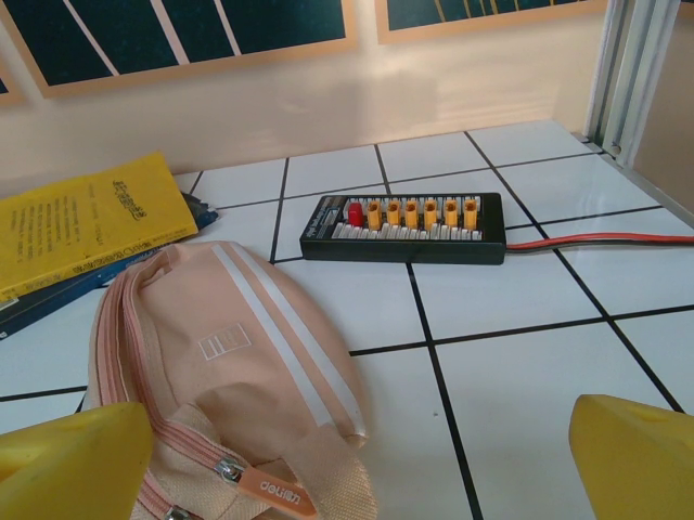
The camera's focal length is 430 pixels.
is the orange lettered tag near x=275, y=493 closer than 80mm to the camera No
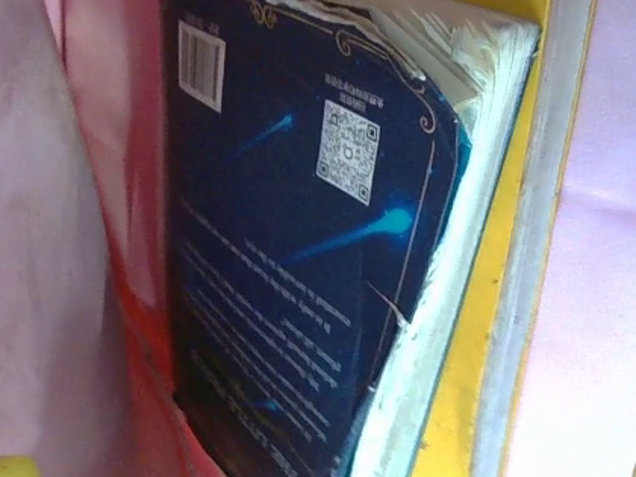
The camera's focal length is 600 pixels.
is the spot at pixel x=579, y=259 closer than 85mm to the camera No
